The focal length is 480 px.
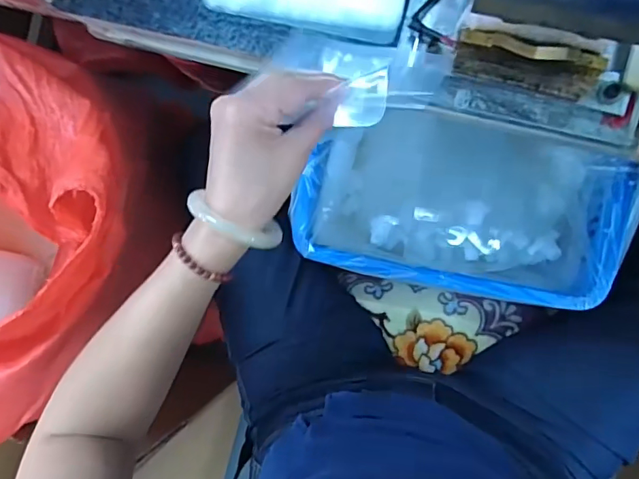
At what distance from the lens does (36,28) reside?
3.611 feet

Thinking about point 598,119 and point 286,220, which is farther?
point 286,220

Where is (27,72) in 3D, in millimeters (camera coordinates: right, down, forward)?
(-288, -164, 493)

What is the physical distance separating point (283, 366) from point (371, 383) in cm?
10.6

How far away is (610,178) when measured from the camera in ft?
1.726

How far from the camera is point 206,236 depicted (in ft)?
1.083

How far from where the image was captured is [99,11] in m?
0.444

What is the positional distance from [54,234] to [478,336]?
49.0cm

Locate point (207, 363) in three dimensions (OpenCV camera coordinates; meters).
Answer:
(-0.218, 0.243, 0.934)

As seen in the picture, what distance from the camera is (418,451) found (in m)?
0.354

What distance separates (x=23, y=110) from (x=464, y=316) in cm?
54.1

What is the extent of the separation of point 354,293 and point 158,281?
345mm

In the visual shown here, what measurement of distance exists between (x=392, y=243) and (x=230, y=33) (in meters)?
0.343

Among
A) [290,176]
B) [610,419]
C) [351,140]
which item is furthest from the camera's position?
[351,140]

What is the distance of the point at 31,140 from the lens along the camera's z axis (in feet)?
1.564

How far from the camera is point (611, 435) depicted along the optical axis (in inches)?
20.54

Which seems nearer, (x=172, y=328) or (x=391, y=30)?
(x=172, y=328)

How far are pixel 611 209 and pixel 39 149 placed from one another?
585 millimetres

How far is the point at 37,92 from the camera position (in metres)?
0.491

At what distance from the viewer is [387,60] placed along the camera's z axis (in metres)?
0.411

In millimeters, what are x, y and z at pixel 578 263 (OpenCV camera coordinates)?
(305, 29, 563)

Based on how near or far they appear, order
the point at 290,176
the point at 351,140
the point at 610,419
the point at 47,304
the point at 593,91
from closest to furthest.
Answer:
the point at 290,176 → the point at 593,91 → the point at 47,304 → the point at 610,419 → the point at 351,140

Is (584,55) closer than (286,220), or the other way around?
(584,55)
